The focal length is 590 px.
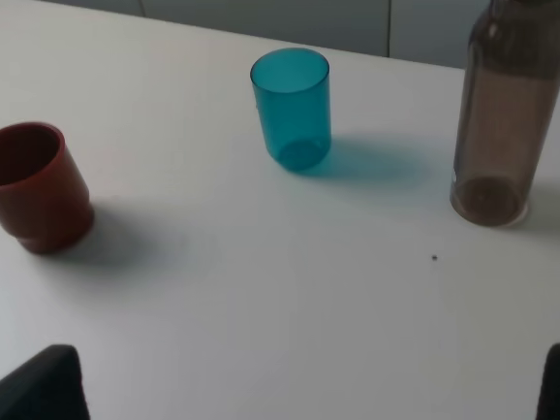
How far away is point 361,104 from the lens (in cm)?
61.6

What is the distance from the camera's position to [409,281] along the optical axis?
0.457 meters

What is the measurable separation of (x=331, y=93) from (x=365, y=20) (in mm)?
231

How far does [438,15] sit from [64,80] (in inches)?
18.18

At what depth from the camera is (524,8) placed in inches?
13.99

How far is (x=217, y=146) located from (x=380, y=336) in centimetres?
26.1

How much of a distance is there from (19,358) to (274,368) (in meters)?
0.194

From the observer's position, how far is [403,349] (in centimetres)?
41.9

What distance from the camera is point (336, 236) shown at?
49.6cm

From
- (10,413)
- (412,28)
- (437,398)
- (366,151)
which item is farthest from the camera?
(412,28)

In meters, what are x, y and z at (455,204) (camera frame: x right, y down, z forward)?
(0.149, -0.005, 0.498)

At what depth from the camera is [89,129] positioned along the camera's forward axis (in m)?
0.625

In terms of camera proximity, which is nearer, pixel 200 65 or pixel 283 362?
pixel 283 362

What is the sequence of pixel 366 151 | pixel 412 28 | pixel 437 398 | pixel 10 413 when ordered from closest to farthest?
pixel 10 413
pixel 437 398
pixel 366 151
pixel 412 28

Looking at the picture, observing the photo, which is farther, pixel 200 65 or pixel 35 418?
pixel 200 65

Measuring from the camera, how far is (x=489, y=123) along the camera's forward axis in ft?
1.384

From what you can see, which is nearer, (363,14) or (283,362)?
(283,362)

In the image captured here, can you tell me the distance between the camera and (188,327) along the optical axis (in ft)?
1.482

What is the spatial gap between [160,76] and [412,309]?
402mm

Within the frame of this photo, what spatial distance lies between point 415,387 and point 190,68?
44.4 centimetres

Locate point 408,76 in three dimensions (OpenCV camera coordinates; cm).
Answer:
(13.9, -14.5, 64.2)

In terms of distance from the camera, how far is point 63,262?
508 mm

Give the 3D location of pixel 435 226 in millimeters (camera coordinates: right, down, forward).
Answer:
(130, 14, 493)
